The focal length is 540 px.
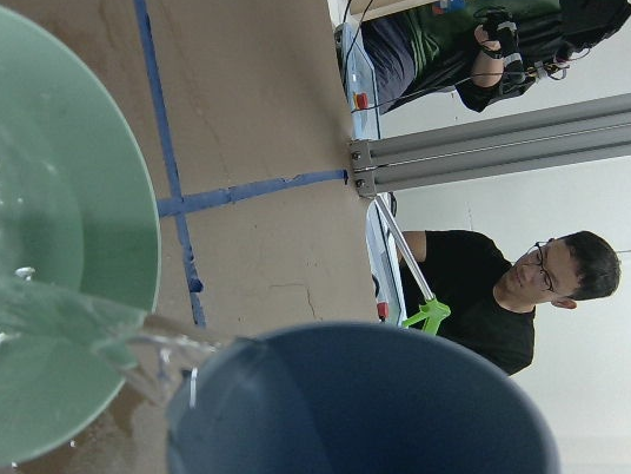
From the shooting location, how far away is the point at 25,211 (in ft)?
0.596

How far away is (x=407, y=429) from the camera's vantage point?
0.163 m

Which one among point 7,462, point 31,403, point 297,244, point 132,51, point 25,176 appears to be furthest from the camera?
point 297,244

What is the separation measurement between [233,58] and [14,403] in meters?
0.284

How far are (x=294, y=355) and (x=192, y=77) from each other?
0.213 metres

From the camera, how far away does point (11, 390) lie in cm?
15.6

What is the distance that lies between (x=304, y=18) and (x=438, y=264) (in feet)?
3.963

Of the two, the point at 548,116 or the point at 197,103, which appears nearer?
the point at 197,103

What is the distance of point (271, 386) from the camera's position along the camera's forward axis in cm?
16.0

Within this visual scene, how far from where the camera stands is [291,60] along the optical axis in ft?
1.613

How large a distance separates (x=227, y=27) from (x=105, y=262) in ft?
0.784

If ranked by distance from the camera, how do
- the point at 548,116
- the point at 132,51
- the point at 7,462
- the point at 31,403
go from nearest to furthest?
the point at 7,462 → the point at 31,403 → the point at 132,51 → the point at 548,116

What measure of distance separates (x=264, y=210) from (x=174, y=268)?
4.94 inches

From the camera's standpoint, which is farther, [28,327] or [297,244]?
[297,244]

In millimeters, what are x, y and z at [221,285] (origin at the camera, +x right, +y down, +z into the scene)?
(-56, 29, 322)

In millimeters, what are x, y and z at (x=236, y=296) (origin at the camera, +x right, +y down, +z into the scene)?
(-49, 37, 336)

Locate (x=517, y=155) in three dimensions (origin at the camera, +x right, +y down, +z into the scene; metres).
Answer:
(0.214, -0.087, 0.584)

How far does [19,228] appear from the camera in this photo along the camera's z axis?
17.9 centimetres

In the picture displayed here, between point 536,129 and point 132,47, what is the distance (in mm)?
443

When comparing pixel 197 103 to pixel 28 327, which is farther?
pixel 197 103

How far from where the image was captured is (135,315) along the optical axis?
0.609 feet

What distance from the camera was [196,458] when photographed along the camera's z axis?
5.40 inches

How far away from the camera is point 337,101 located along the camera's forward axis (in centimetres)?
62.2
